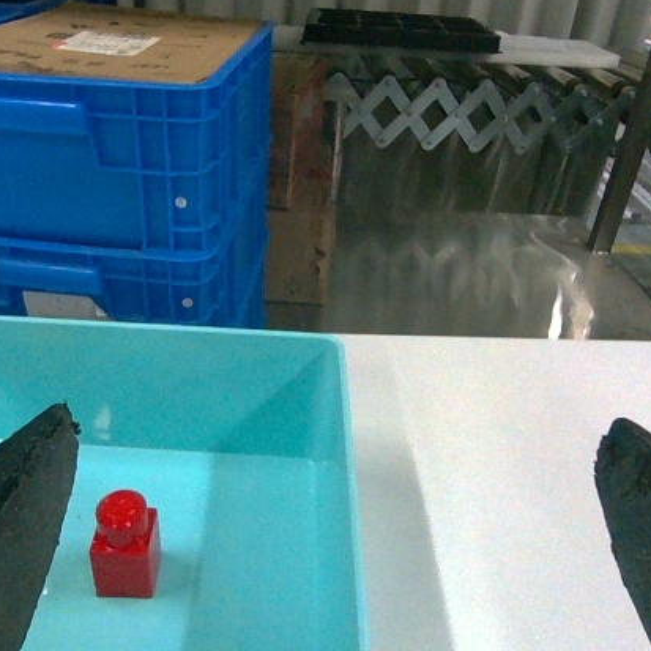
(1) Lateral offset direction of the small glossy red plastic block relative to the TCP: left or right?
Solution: I'd say left.
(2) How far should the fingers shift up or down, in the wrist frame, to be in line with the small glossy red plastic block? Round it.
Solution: Offset is 20 centimetres down.
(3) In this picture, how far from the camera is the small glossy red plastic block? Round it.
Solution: 32 centimetres.
